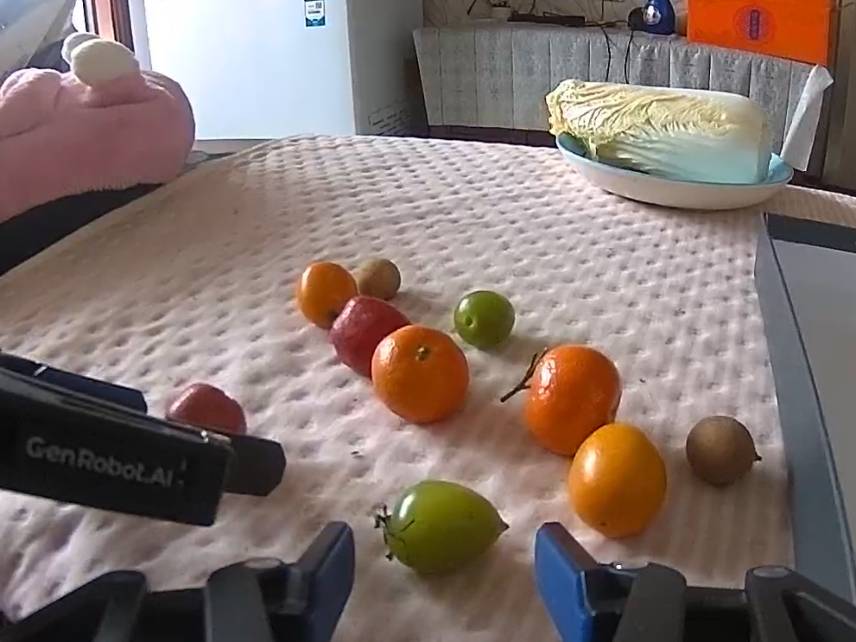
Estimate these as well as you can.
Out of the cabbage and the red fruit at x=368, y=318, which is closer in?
The red fruit

